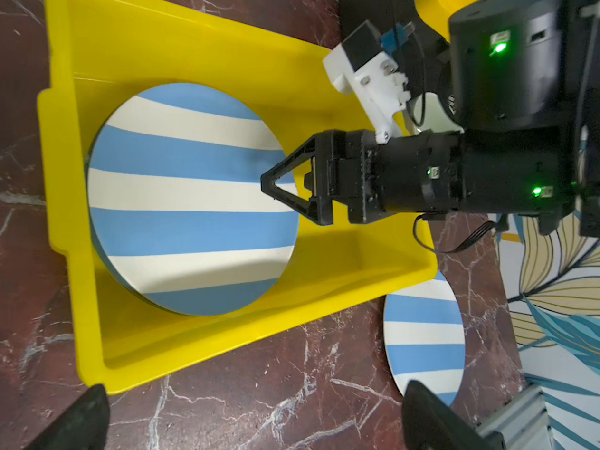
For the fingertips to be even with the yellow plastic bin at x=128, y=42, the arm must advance 223 millimetres.
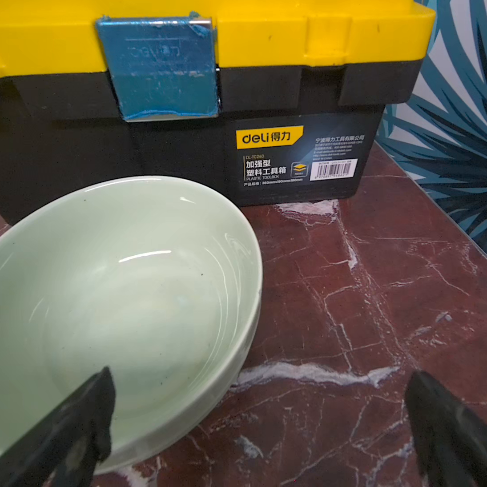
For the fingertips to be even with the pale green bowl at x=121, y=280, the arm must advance 115 millimetres.
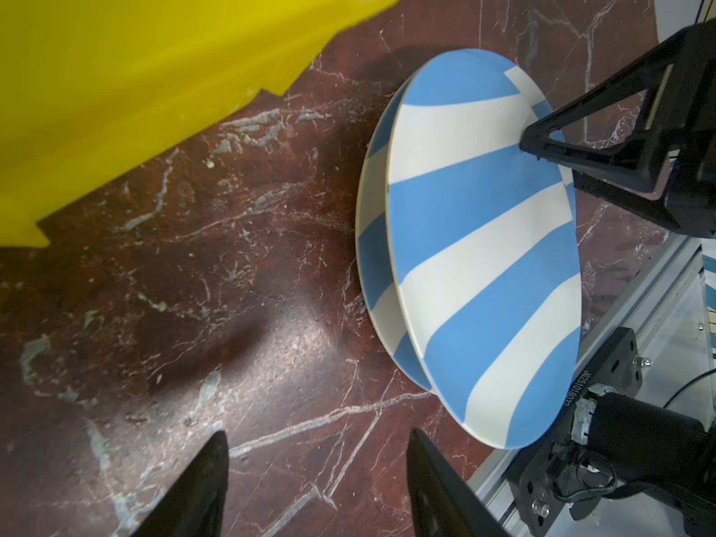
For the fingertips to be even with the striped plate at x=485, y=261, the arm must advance 98 millimetres.
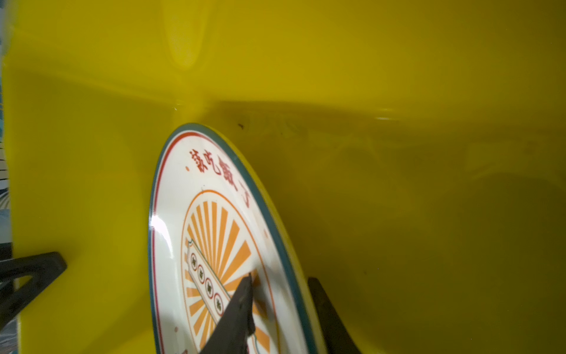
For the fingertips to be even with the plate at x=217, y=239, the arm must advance 34 millimetres.
